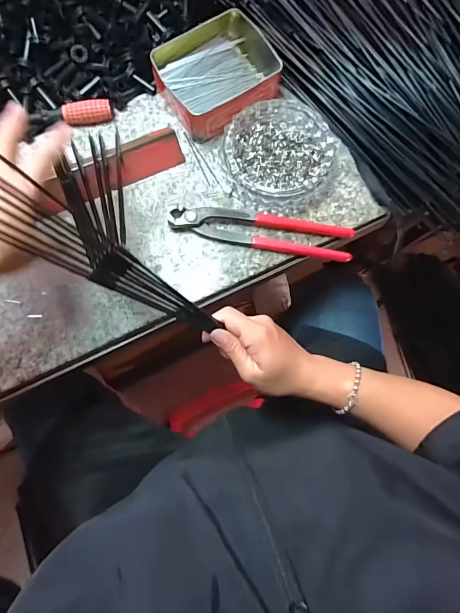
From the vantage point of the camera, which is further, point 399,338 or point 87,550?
point 399,338

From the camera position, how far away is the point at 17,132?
0.301 metres

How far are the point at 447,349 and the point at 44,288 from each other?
1228 millimetres

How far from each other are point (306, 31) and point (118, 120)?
0.241m

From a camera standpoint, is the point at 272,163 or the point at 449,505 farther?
the point at 272,163

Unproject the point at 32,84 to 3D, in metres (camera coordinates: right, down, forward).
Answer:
(-0.227, -0.256, 0.405)

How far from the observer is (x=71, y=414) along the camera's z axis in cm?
50.5

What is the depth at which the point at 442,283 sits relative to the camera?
1.208 m

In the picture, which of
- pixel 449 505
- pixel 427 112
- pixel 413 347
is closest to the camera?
pixel 449 505

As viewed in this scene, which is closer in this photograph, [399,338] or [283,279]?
[283,279]

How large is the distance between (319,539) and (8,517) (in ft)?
3.849

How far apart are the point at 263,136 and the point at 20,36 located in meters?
0.316

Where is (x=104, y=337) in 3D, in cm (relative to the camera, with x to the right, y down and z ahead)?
(-13.0, 3.1, 38.4)

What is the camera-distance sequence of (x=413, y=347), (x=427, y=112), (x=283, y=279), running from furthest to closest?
1. (x=413, y=347)
2. (x=283, y=279)
3. (x=427, y=112)

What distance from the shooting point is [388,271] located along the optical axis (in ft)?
3.995

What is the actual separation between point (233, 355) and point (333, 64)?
1.139 feet

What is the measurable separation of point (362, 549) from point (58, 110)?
1.615 feet

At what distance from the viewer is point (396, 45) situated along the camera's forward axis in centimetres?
39.7

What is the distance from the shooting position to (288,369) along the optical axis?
0.360 m

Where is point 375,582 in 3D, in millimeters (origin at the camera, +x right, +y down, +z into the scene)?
(79, 149, 213)

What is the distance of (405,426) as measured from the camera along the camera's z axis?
14.27 inches

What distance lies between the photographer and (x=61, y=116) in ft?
1.330

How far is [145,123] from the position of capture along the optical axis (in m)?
0.427
